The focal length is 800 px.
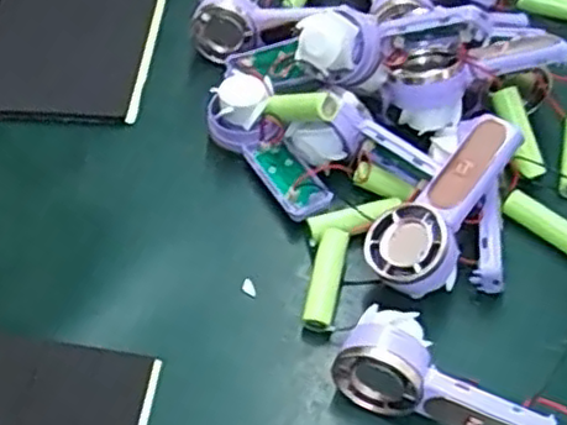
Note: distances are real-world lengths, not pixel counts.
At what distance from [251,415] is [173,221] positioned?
0.12 meters

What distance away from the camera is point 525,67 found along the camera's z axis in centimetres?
42.2

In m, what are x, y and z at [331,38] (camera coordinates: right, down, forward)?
(0.025, -0.088, 0.407)

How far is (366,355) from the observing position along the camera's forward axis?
0.33 meters

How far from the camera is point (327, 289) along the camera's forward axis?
386 mm

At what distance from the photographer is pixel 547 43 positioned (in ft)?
1.36

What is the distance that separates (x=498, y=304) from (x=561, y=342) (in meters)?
0.03

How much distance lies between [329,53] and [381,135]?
0.162ft

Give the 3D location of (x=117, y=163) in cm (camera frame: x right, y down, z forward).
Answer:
(-9.3, -2.7, 44.9)

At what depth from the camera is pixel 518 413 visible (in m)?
0.32

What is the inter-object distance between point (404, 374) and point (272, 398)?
65 mm

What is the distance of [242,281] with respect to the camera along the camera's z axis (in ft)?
1.31

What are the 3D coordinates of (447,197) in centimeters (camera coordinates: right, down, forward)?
(7.6, -0.7, 37.1)

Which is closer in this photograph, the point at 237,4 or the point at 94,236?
the point at 94,236

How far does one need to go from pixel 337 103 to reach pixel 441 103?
5.5 cm

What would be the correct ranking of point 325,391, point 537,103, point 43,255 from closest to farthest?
point 325,391 → point 43,255 → point 537,103

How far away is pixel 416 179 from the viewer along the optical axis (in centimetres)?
41.3

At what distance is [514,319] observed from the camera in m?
0.38

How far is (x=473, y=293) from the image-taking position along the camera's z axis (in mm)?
391

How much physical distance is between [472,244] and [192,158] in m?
0.16

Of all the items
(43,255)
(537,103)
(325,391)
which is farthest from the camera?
(537,103)

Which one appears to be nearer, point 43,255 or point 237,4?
point 43,255

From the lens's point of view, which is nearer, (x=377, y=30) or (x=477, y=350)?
(x=477, y=350)
